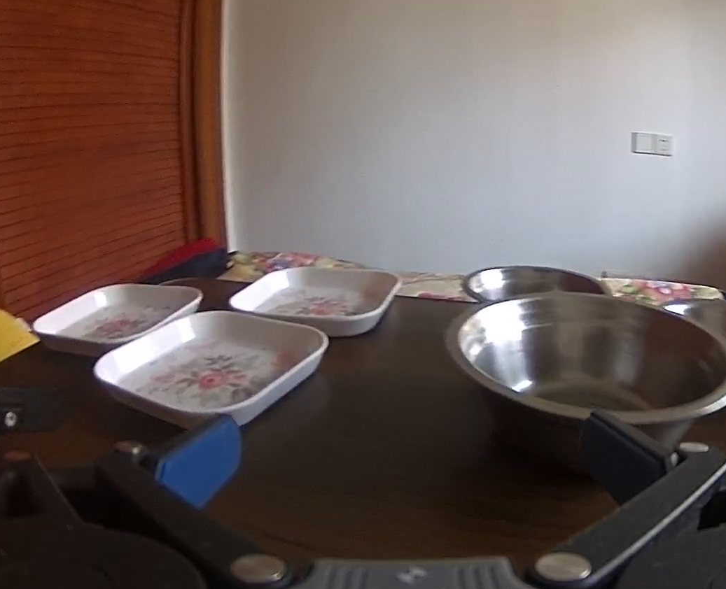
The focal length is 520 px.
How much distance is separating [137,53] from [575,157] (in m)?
1.763

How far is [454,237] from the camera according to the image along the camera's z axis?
2.323 meters

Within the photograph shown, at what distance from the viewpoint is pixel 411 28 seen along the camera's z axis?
2.115m

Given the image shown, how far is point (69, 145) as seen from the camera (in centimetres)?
95.1

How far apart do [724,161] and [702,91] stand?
331 millimetres

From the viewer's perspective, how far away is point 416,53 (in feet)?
7.025

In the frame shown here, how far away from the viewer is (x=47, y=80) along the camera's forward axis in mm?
852

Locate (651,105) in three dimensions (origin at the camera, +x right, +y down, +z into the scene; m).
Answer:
(1.224, -0.828, 1.878)

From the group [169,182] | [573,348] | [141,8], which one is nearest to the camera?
[573,348]

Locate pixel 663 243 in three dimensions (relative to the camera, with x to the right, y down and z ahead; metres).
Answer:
(1.323, -0.229, 2.016)

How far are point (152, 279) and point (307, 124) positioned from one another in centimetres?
145.0

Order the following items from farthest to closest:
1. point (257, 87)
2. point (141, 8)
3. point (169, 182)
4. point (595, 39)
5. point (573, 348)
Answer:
point (257, 87)
point (595, 39)
point (169, 182)
point (141, 8)
point (573, 348)

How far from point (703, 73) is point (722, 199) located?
1.889 feet

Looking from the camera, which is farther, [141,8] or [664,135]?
[664,135]

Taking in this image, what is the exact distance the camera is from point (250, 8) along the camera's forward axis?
7.583 feet

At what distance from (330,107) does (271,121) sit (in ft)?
1.042

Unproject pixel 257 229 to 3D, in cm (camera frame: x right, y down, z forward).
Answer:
(-54.8, -33.5, 262.9)

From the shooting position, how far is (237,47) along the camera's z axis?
2391 mm

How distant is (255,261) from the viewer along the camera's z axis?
4.911 ft

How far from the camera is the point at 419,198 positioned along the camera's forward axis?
232.2 centimetres

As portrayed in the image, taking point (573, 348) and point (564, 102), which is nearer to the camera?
point (573, 348)

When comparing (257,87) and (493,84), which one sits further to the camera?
(257,87)

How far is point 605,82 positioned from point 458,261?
1.054 metres
